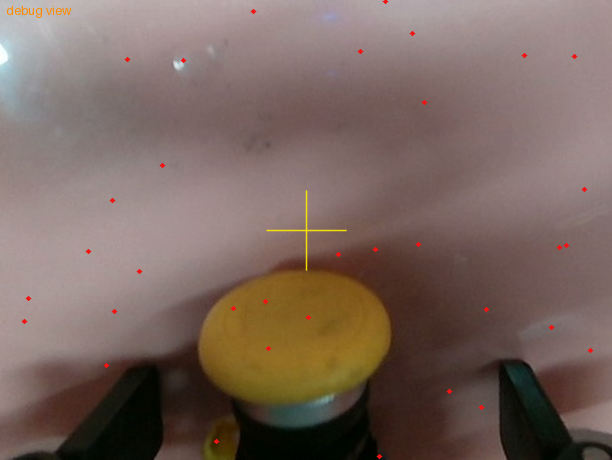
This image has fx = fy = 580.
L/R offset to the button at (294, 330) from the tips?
Left: 6 millimeters.
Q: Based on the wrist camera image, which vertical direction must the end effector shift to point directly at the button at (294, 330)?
Up.
